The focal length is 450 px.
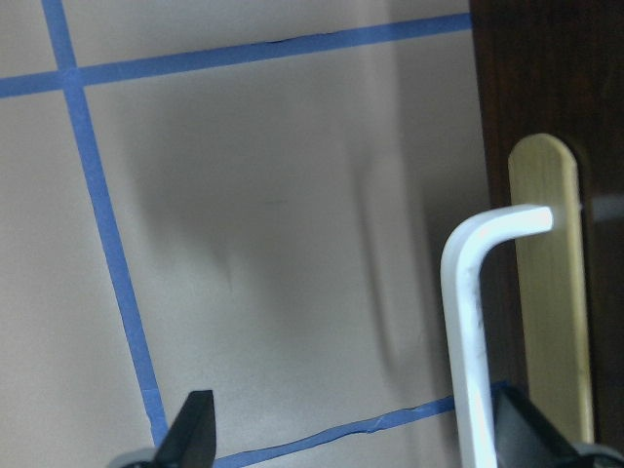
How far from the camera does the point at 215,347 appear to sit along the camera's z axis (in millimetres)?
277

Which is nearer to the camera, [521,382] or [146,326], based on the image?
[521,382]

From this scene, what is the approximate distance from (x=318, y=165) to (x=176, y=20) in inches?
4.41

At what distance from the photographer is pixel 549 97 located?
6.16 inches

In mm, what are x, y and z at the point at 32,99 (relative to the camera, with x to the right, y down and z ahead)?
(-152, -73, 242)

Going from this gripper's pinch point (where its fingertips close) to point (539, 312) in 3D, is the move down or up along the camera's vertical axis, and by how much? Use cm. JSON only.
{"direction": "up", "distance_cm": 2.8}

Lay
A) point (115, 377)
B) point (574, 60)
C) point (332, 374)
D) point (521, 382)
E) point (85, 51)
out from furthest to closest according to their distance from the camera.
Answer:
point (332, 374) > point (115, 377) > point (85, 51) > point (521, 382) > point (574, 60)

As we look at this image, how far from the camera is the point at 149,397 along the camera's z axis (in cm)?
27.3

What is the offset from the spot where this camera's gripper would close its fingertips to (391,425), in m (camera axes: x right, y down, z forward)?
(0.039, 0.070, 0.143)

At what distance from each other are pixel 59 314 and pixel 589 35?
11.03 inches

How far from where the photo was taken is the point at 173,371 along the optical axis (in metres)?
0.27

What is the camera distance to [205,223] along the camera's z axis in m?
0.27

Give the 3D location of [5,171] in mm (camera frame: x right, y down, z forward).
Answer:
(-168, -35, 244)

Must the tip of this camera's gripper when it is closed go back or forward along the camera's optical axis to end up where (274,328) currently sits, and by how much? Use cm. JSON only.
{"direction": "forward", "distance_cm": 12.1}

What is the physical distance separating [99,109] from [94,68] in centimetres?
2.2

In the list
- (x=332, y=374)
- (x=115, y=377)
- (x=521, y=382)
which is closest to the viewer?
(x=521, y=382)

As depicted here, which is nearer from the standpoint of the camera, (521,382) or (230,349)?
(521,382)

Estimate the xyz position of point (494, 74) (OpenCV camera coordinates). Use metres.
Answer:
(0.073, -0.065, 0.182)

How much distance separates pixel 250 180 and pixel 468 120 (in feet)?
0.47

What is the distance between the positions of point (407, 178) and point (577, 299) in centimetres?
14.5

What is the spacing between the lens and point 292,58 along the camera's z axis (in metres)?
0.26

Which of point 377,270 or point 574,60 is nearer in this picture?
point 574,60

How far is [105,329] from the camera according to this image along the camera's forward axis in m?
0.26

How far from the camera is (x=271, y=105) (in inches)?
10.43

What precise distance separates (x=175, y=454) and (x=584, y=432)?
0.14m

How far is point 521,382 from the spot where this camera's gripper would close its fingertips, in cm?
8.5

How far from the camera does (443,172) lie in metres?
0.29
